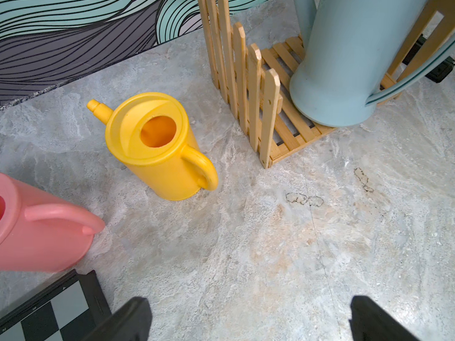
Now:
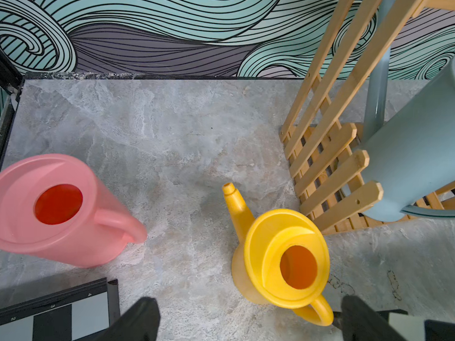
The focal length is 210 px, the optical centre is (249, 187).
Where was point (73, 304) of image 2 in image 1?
[51, 300]
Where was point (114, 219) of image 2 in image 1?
[45, 211]
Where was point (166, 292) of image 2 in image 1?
[141, 265]
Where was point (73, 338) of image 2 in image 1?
[60, 327]
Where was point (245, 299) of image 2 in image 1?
[216, 244]
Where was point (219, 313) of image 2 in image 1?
[195, 265]
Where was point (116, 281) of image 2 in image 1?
[93, 271]
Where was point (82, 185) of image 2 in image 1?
[1, 191]
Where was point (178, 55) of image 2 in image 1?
[89, 45]
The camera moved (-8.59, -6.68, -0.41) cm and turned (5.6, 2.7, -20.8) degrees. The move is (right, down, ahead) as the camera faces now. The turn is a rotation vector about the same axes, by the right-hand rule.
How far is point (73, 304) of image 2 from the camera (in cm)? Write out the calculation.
Match in image 1: (51, 300)
Lens distortion: small, but non-square pixels can throw off triangulation
Depth by eye ~ 23.3 cm
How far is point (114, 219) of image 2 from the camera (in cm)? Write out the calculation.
Match in image 1: (45, 211)
Lens distortion: small
Corrected for the turn = (45, 211) rotated by (-5.6, -2.7, 20.8) degrees = (27, 153)
Shift in x = 27 - 114 = -87 px
Pixels from centre = 27 - 249 = -222 px
Depth = (focal length * move right - pixels from centre * move ahead) / shift = (210 * (-8.59) - (-222) * (-0.41)) / (-87) = (-1803.9 - 91.02) / (-87) = -1894.92 / (-87) = 21.8 cm
